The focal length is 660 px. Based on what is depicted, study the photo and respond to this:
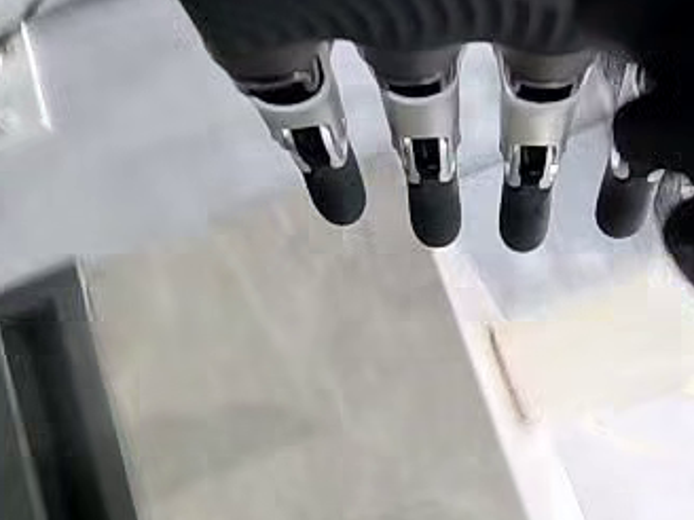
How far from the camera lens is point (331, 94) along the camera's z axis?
0.14 m

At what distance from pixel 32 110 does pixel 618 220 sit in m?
0.95

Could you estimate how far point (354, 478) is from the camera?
0.984 ft

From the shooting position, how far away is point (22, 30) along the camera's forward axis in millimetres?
995

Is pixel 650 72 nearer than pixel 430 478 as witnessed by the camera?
Yes

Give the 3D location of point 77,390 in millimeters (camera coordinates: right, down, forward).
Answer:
(-126, 65, 352)

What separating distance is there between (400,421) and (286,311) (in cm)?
7.7

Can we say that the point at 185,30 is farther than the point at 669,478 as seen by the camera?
Yes

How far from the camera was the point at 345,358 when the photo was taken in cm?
31.4

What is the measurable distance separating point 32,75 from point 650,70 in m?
1.03

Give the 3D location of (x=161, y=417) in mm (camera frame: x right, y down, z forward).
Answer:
(-86, 76, 337)

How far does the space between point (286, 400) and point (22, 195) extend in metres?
0.75

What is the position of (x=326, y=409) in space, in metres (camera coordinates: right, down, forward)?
(-0.009, 0.070, 0.311)

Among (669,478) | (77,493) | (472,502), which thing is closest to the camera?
(472,502)

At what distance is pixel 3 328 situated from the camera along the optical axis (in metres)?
0.37

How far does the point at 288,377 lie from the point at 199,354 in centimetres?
4.6

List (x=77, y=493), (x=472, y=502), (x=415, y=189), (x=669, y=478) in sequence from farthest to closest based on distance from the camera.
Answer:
(x=669, y=478), (x=77, y=493), (x=472, y=502), (x=415, y=189)

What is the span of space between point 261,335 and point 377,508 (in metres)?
0.10

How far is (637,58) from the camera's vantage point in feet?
0.20

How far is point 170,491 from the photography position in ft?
1.07

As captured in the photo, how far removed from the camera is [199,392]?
33.3 cm

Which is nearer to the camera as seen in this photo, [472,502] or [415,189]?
[415,189]

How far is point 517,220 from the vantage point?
0.18 meters
